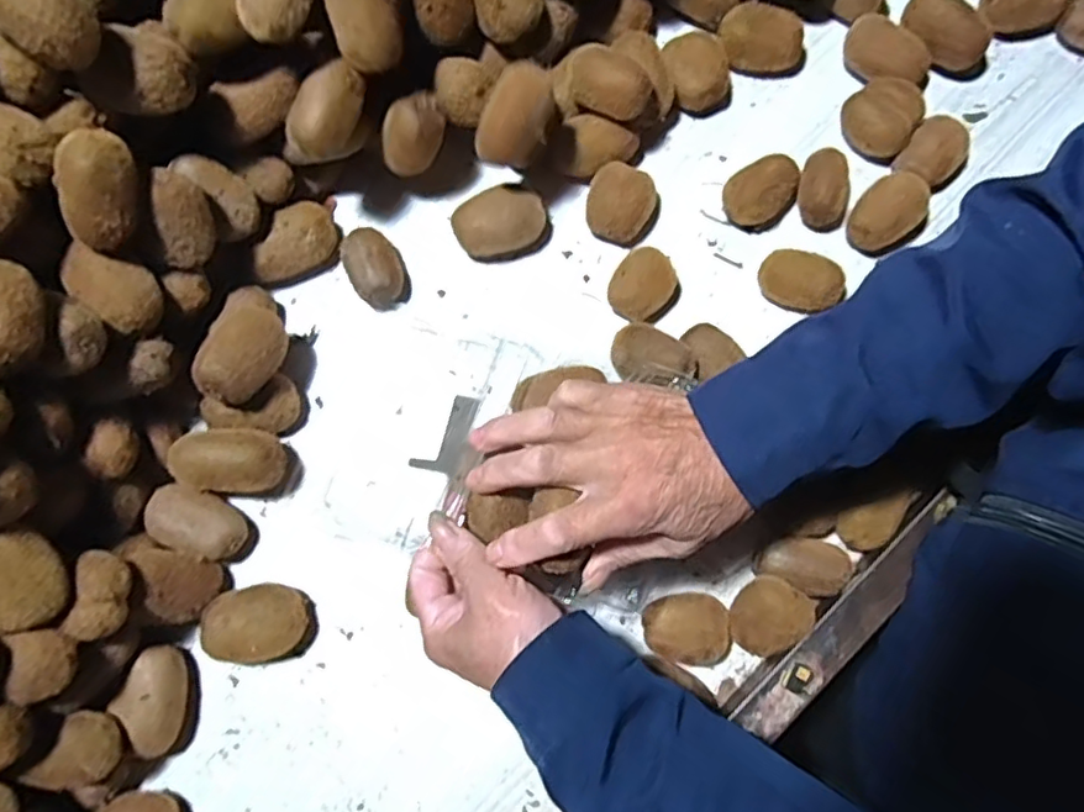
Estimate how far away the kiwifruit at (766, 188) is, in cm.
53.8
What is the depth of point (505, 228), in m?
0.52
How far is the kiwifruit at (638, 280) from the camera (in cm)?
52.7
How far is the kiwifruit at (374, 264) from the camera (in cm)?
53.2
